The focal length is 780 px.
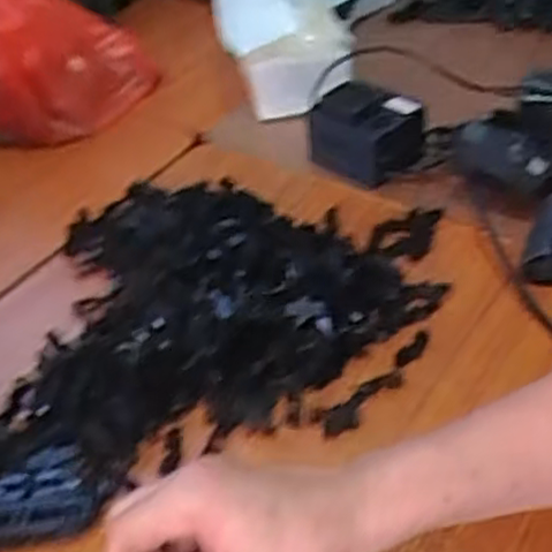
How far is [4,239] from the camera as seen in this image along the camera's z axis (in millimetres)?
672

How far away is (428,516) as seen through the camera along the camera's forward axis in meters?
0.347

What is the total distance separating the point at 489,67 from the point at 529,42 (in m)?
0.054

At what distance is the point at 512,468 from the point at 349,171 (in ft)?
1.242

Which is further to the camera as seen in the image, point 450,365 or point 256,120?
point 256,120

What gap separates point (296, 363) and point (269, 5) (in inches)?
15.84

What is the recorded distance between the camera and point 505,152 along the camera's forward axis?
1.957 ft

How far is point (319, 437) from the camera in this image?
0.470 metres

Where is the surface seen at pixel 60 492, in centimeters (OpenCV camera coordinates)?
(-11.8, 12.1, 43.9)

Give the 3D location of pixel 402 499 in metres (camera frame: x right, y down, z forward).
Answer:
(0.058, 0.103, 0.344)

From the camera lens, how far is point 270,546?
13.29 inches

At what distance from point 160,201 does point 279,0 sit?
251mm

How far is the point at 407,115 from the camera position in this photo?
65.9 centimetres

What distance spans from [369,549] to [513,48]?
631mm

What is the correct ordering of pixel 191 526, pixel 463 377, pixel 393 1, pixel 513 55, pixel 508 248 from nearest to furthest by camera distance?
pixel 191 526 < pixel 463 377 < pixel 508 248 < pixel 513 55 < pixel 393 1

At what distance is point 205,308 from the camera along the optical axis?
523 mm

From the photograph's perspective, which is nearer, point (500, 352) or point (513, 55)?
point (500, 352)

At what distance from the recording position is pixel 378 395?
48.6 cm

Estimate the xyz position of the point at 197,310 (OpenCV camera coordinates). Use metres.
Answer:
(-0.049, 0.025, 0.524)

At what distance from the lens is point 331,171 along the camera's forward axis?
2.266ft

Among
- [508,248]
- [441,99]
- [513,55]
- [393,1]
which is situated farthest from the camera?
[393,1]

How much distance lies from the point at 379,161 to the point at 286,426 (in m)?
0.267

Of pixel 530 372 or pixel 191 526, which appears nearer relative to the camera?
pixel 191 526
